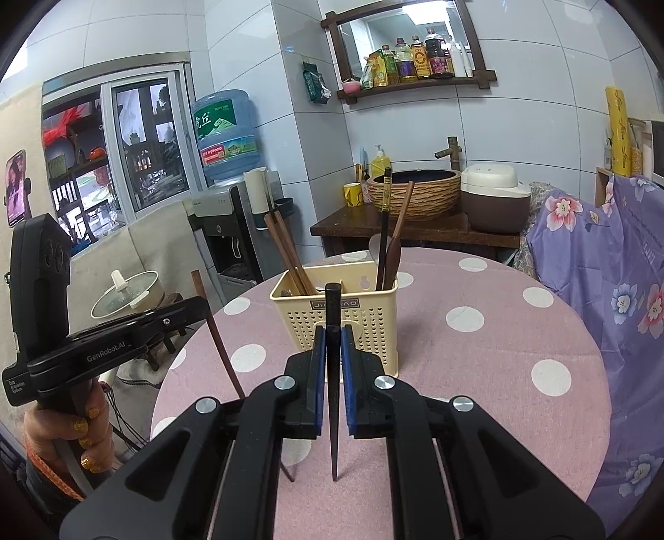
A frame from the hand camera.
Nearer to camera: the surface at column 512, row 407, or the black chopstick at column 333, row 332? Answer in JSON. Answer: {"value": "black chopstick at column 333, row 332"}
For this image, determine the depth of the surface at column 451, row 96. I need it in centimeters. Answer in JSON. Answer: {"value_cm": 86}
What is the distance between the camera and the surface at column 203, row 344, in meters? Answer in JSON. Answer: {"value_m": 0.47}
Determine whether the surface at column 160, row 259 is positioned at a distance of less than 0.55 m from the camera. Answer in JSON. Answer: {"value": false}
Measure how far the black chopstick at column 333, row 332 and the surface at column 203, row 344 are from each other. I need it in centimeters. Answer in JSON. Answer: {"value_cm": 46}
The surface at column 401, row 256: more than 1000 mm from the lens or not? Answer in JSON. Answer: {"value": false}
